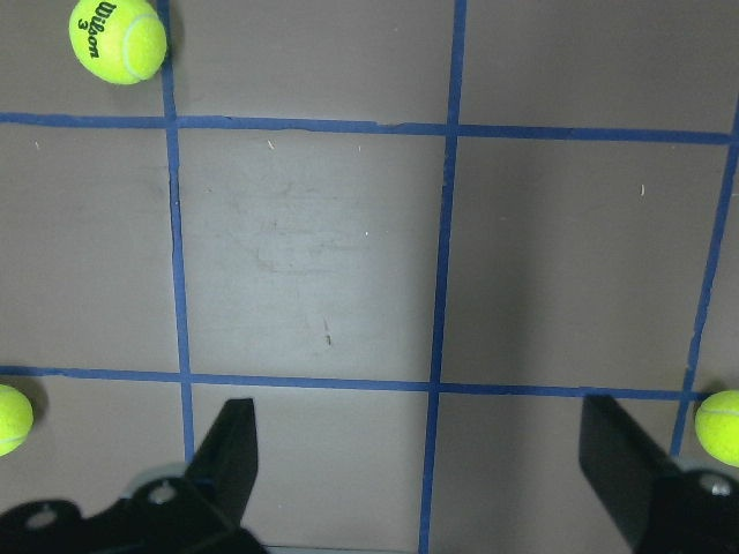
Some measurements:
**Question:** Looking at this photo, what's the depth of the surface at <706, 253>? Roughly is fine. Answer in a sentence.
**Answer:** The camera sees the surface at <706, 253> at a depth of 484mm.

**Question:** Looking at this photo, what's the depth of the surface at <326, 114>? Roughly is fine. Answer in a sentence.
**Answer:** The camera sees the surface at <326, 114> at a depth of 461mm.

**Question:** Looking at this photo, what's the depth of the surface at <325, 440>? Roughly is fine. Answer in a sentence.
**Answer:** The camera sees the surface at <325, 440> at a depth of 542mm.

